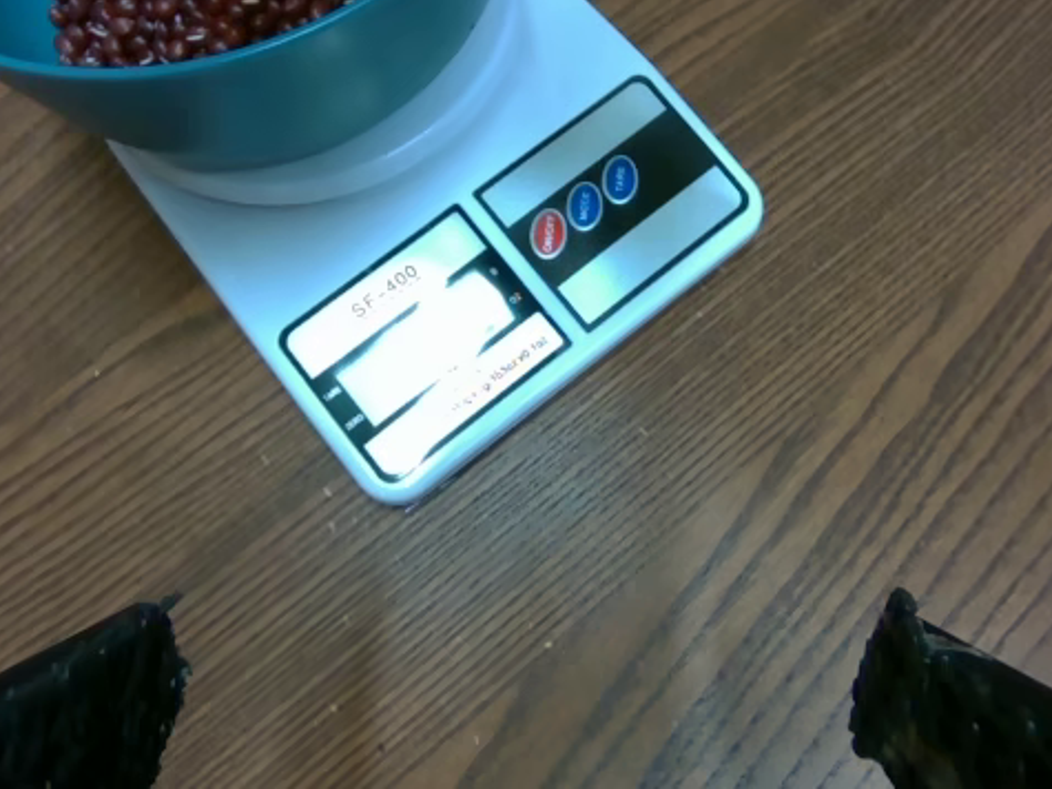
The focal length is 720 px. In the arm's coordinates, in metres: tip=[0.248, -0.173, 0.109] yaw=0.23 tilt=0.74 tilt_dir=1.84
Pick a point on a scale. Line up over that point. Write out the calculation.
Scale: pixel (696, 238)
Spot straight below the gripper: (543, 622)
Error right in the image ≈ 0.047 m
Error up in the image ≈ 0.112 m
Image right, in the arm's axes = (cos(yaw), sin(yaw)) = (cos(0.23), sin(0.23)) = (0.974, 0.228)
Image up, in the arm's axes = (-sin(yaw), cos(yaw)) = (-0.228, 0.974)
Move = error right × image right + error up × image up = 0.047 × (0.974, 0.228) + 0.112 × (-0.228, 0.974) = (0.020, 0.120) m
New position = tip + move = (0.248, -0.173) + (0.020, 0.120) = (0.268, -0.053) m
Length of the move = √(0.020² + 0.120²) = 0.122 m
Lined up already (within 0.02 m)? 0.122 ≥ 0.02, so no
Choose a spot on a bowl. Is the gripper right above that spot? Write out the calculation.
Bowl: pixel (297, 111)
Spot straight below the gripper: (543, 622)
Error right in the image ≈ -0.057 m
Error up in the image ≈ 0.116 m
Image right, in the arm's axes = (cos(yaw), sin(yaw)) = (cos(0.23), sin(0.23)) = (0.974, 0.228)
Image up, in the arm's axes = (-sin(yaw), cos(yaw)) = (-0.228, 0.974)
Move = error right × image right + error up × image up = -0.057 × (0.974, 0.228) + 0.116 × (-0.228, 0.974) = (-0.082, 0.100) m
New position = tip + move = (0.248, -0.173) + (-0.082, 0.100) = (0.166, -0.073) m
Length of the move = √((-0.082)² + 0.100²) = 0.129 m
Lined up (within 0.02 m)? 0.129 ≥ 0.02, so no
